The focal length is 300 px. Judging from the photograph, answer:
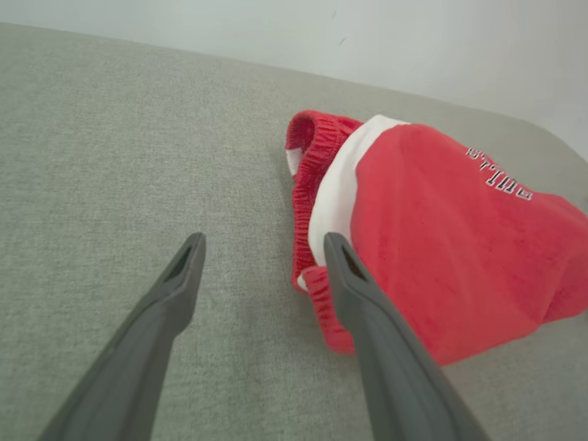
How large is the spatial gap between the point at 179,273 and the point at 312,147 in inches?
4.52

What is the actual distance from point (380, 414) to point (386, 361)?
11 millimetres

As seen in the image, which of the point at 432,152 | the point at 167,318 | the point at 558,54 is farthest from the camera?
the point at 558,54

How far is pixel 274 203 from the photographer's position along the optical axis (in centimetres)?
19.3

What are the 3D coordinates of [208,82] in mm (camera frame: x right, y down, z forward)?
(-79, -127, 264)

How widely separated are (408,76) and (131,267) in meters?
0.62

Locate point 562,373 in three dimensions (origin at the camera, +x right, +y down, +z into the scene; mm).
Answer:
(170, 97, 203)

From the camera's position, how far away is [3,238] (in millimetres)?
124

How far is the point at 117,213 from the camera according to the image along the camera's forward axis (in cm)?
15.1

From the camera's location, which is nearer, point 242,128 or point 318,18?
point 242,128

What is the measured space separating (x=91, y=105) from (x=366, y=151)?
191mm

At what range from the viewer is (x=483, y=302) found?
16.1 cm

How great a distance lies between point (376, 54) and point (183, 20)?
0.34 m

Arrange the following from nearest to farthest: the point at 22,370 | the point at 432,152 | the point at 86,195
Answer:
the point at 22,370 < the point at 86,195 < the point at 432,152

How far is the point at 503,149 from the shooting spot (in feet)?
1.35

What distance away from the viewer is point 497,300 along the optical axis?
16.7 centimetres

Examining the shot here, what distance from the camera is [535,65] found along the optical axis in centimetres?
65.2

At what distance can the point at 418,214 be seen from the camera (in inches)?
6.34

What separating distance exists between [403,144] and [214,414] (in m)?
0.16

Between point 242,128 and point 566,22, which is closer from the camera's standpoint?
point 242,128

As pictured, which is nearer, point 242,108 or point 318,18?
point 242,108

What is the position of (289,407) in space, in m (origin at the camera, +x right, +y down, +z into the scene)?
(-0.002, 0.082, 0.133)

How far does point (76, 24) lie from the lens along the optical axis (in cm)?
37.0
